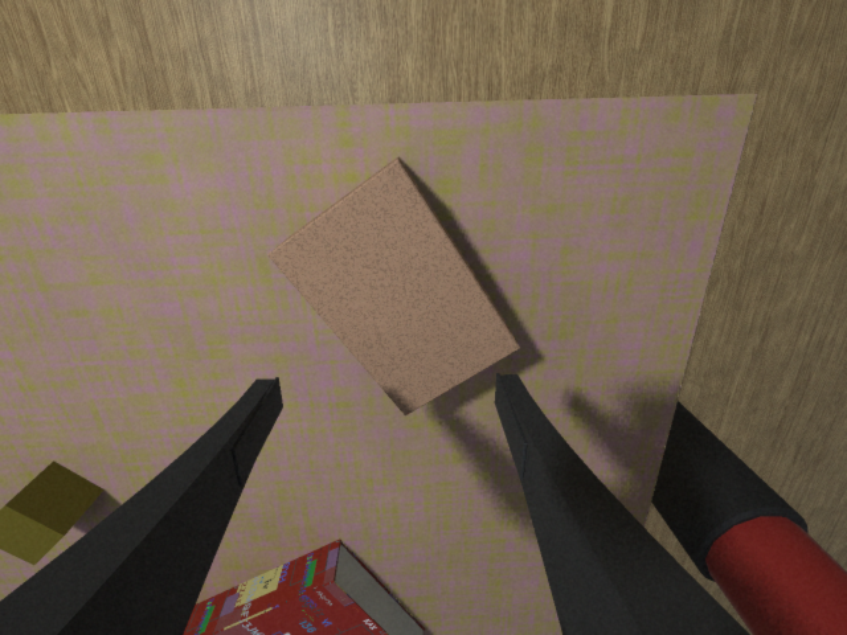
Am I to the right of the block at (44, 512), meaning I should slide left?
Yes.

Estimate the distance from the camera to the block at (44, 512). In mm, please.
263 mm.

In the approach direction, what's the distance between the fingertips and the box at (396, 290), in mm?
60 mm.

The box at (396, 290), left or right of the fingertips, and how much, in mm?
Right 1 mm.

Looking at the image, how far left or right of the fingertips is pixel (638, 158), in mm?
Right 134 mm.

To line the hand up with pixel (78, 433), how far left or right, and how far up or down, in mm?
Left 220 mm, then down 95 mm.

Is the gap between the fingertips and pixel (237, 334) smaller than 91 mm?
No.

